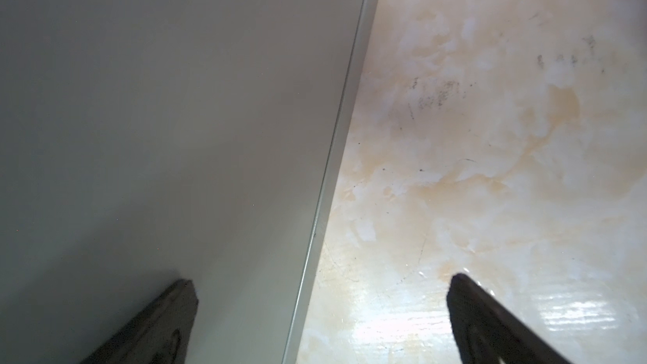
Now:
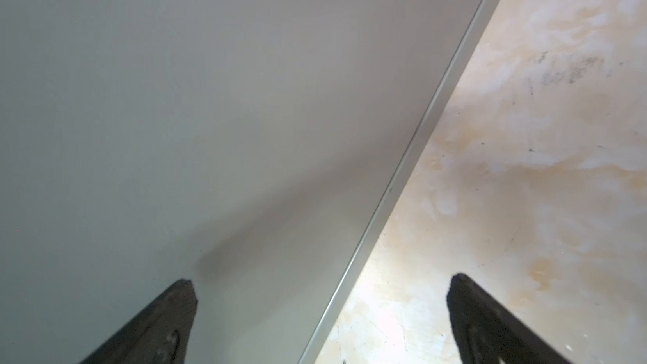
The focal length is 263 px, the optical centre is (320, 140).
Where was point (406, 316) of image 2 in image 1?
[354, 340]
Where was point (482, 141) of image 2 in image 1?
[383, 167]
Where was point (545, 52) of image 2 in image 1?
[416, 78]
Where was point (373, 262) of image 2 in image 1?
[315, 299]
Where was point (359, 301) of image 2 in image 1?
[312, 339]
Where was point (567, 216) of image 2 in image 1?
[456, 223]
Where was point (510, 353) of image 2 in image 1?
on the gripper
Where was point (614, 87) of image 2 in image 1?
[470, 106]
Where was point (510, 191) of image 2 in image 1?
[413, 209]
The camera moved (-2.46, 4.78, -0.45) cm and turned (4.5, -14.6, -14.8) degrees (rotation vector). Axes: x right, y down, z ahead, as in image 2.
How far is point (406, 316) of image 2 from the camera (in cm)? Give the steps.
Same point in image 1: (354, 340)
Lens distortion: small, but non-square pixels can throw off triangulation
Depth by eye ≈ 17.5 cm
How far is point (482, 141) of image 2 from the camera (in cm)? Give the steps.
Same point in image 1: (383, 167)
Lens distortion: small
With the camera's turn undone = (383, 167) rotated by (-4.5, 14.6, 14.8) degrees = (448, 218)
Disparity in y = 218 - 141 = 77 px
Pixels from centre = 218 - 140 = 78 px
Depth = (focal length · move down - pixels from centre · move ahead) / disparity = (263 · 4.78 - 78 · (-0.45)) / 77 = (1257.14 - (-35.1)) / 77 = 1292.24 / 77 = 16.8 cm
